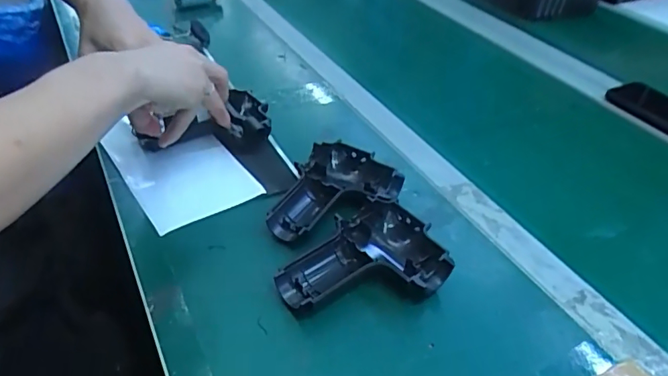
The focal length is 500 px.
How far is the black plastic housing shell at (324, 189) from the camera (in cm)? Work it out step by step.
Edge pixels: (267, 227), (402, 174)
Real span ~ 13.9 cm
Span in pixels = sqrt((402 - 267)**2 + (227 - 174)**2) = 145 px
Depth = focal length * real span / span in pixels = 500 * 13.9 / 145 = 47.9 cm
